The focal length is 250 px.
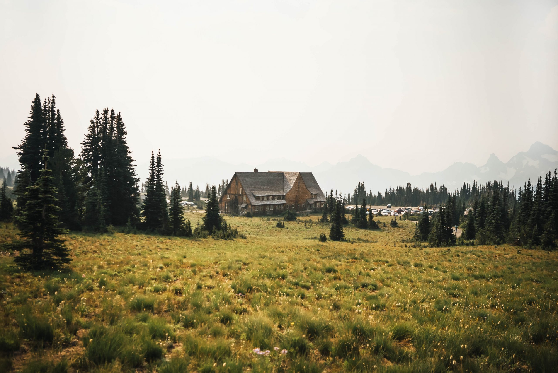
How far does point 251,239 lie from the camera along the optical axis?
30438 mm

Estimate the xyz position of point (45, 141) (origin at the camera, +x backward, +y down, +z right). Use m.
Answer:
(-33.72, -6.20, -31.89)

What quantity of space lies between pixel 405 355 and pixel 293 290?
15.0ft

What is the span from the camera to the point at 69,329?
5312 mm

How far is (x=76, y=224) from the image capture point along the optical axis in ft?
85.7

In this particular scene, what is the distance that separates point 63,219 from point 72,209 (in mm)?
1775

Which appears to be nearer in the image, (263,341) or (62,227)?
(263,341)

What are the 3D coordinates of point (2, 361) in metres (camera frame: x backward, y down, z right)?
(-4.03, 2.86, -4.51)

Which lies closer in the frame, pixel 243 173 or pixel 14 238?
pixel 14 238

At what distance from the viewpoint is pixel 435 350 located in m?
5.05

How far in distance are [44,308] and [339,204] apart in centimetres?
3946

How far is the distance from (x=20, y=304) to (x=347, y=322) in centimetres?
823

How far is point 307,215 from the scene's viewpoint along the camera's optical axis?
73750 millimetres

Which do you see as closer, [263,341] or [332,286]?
[263,341]

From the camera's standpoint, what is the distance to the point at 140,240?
23188 mm

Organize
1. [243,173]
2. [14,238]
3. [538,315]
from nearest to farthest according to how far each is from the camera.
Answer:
[538,315] < [14,238] < [243,173]

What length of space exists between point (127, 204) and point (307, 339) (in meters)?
35.8

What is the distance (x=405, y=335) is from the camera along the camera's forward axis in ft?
19.3

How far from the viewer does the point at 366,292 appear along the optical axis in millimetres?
9211

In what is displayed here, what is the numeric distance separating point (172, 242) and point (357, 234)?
32846 millimetres

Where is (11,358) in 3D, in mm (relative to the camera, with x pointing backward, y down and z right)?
(-4234, 2939, -4591)

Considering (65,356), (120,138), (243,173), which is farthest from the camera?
(243,173)

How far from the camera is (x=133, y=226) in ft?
104
